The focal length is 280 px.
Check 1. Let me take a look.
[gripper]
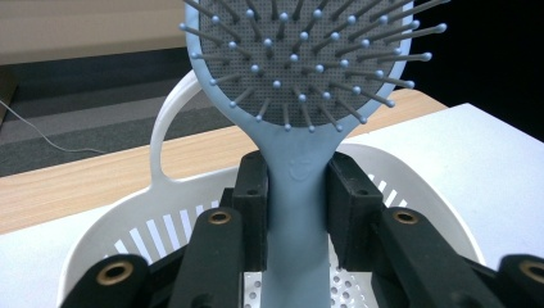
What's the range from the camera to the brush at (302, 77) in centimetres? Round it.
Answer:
8
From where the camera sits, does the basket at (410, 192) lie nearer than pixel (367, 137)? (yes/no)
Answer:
yes
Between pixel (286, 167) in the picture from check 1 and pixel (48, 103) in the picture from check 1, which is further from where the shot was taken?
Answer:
pixel (48, 103) in the picture from check 1
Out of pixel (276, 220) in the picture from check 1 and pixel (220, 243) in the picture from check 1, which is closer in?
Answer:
pixel (220, 243) in the picture from check 1
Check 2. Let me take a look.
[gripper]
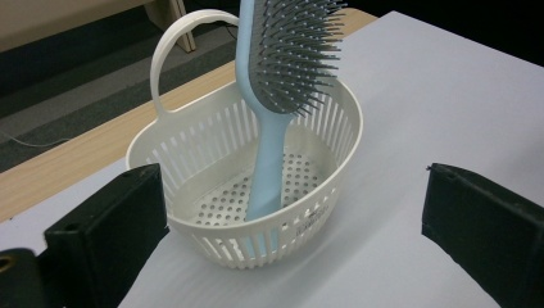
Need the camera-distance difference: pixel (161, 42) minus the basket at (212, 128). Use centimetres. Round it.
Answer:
-7
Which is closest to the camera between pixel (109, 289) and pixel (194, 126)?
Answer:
pixel (109, 289)
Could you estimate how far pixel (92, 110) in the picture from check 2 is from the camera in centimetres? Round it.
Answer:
145
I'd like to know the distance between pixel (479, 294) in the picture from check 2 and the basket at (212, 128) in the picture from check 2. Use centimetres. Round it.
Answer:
25
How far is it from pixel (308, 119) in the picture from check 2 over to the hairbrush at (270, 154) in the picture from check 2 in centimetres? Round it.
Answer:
8
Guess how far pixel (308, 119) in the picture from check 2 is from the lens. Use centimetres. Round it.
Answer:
27
